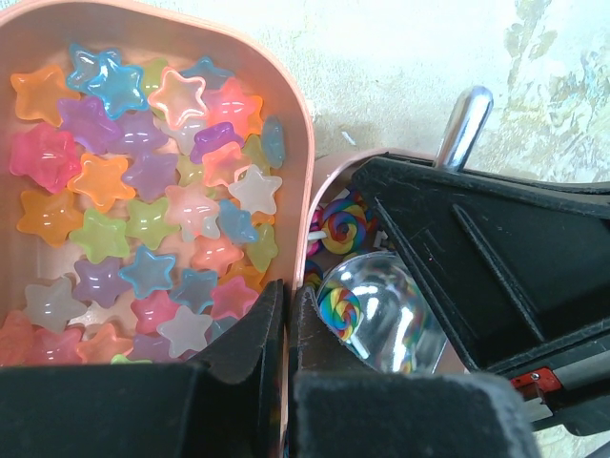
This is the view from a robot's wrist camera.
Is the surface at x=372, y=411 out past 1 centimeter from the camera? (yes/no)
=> Yes.
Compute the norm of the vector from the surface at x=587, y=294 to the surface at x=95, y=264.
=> 16 centimeters.
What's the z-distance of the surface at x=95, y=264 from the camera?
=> 14 centimeters.
